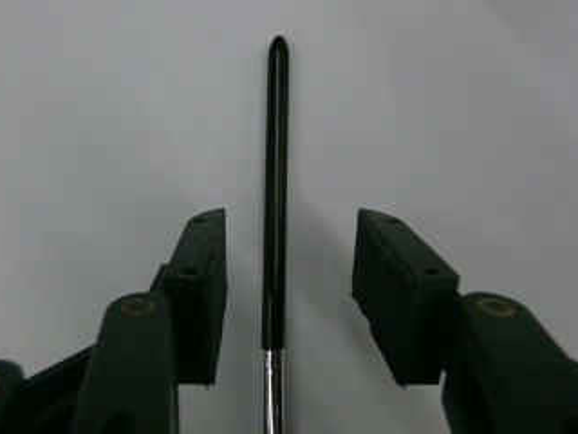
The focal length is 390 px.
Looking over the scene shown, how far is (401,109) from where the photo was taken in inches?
5.30

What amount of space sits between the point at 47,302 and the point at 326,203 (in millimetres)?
97

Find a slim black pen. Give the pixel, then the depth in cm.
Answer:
(275, 190), 12.8 cm

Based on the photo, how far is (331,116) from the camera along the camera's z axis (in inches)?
5.23

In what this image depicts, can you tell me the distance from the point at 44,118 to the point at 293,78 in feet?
0.281

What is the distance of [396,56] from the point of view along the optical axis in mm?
136

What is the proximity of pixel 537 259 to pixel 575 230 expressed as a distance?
16 mm

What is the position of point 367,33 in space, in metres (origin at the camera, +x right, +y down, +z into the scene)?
(0.027, -0.063, 0.136)

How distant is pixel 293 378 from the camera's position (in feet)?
0.410

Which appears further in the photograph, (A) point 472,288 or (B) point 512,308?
(A) point 472,288

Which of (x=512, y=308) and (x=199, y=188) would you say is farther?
(x=199, y=188)

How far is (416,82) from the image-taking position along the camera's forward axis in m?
0.136

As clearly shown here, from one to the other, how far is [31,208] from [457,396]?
131 millimetres

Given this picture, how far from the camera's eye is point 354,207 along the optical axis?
0.131 meters

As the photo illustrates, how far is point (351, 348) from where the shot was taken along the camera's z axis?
127 mm

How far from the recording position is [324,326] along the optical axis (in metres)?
0.127

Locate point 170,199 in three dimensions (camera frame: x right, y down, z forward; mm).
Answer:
(-39, -6, 127)
